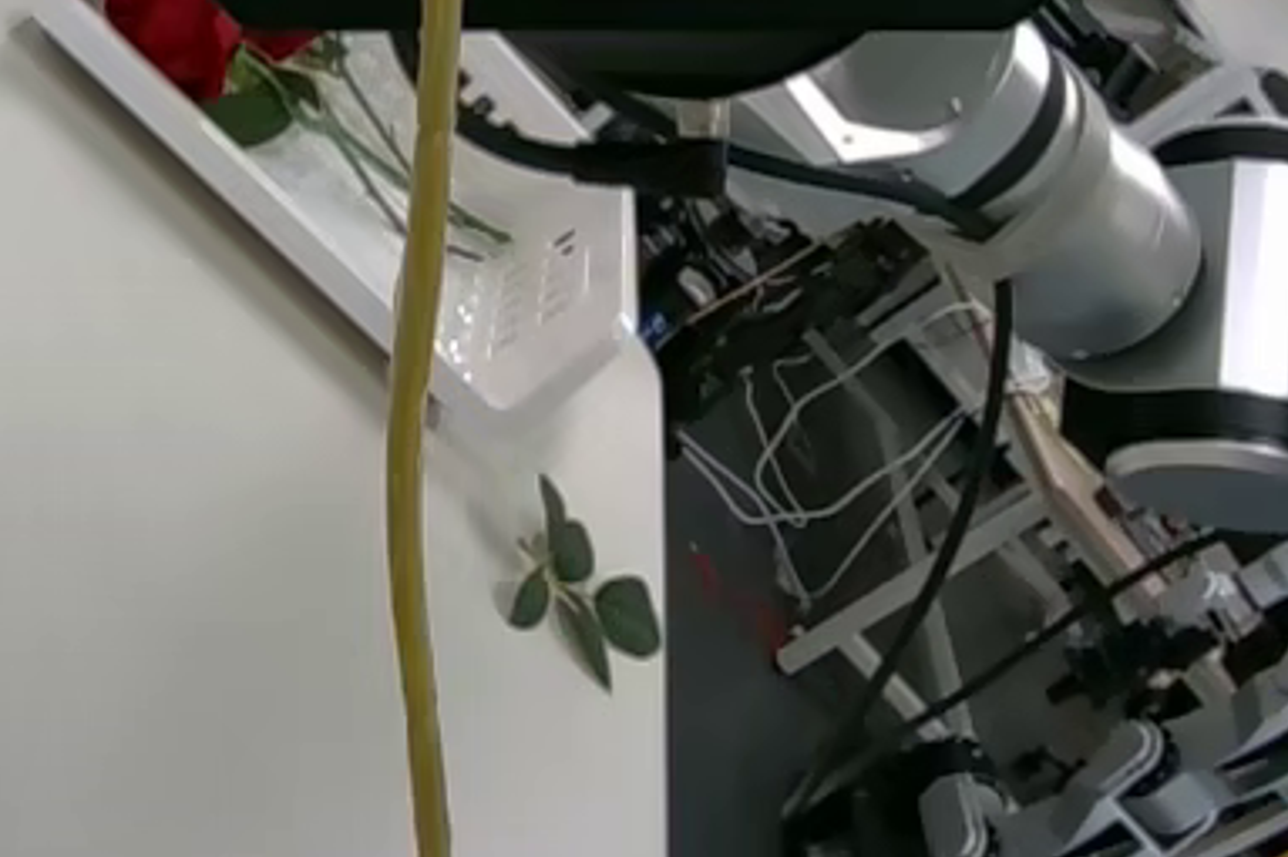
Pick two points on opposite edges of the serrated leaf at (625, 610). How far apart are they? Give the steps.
True size ≈ 4.5 cm
Endpoints: (616, 578), (638, 655)
Apparent size = √((638 - 616)² + (655 - 578)²) = 80 px
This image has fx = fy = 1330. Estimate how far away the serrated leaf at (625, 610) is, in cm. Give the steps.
Distance from the camera = focal length · true size / apparent size = 1330 · 4.5 / 80 = 74.8 cm
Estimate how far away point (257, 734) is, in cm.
48.5
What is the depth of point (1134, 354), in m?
0.444
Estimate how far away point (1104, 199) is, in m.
0.388
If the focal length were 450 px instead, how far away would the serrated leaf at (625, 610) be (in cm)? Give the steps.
Distance from the camera = focal length · true size / apparent size = 450 · 4.5 / 80 = 25.3 cm
